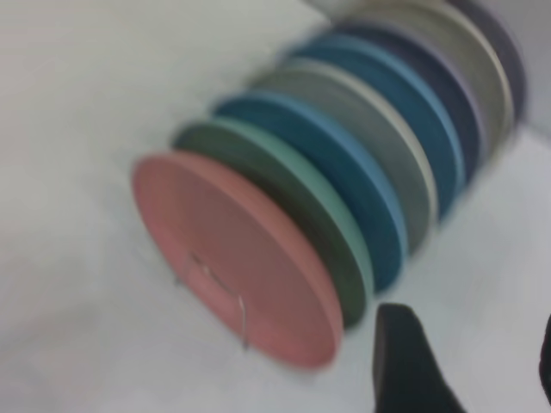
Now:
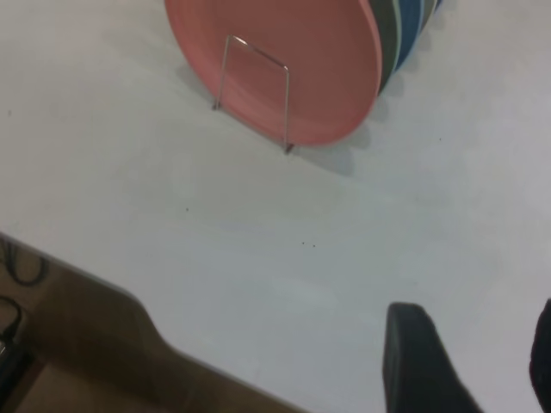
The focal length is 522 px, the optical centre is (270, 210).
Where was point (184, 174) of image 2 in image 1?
[128, 362]
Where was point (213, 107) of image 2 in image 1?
[176, 281]
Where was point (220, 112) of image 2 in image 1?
[182, 287]
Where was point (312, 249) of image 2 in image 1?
out of view
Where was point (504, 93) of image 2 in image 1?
[495, 302]
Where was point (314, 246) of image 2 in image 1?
out of view
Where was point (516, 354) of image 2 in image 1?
out of view
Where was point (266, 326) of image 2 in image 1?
out of view
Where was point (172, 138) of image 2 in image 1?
[124, 316]
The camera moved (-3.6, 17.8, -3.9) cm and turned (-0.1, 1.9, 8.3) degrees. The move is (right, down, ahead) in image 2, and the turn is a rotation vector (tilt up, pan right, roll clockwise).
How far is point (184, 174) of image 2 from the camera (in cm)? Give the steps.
Same point in image 1: (128, 362)
Lens distortion: small
With the camera's turn undone = (128, 362) rotated by (0.1, -1.9, -8.3) degrees = (133, 383)
Parallax in y = 383 - 174 = 209 px
Pixels from centre = 383 - 210 = 173 px
Depth = (focal length × move down - pixels from centre × move ahead) / parallax = (522 × 17.8 - 173 × (-3.9)) / 209 = (9291.6 - (-674.7)) / 209 = 9966.3 / 209 = 47.7 cm
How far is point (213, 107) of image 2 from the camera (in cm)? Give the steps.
Same point in image 1: (176, 281)
Lens distortion: small
With the camera's turn undone = (176, 281) rotated by (0.1, -1.9, -8.3) degrees = (169, 295)
Parallax in y = 295 - 107 = 188 px
Pixels from centre = 295 - 210 = 85 px
Depth = (focal length × move down - pixels from centre × move ahead) / parallax = (522 × 17.8 - 85 × (-3.9)) / 188 = (9291.6 - (-331.5)) / 188 = 9623.1 / 188 = 51.2 cm
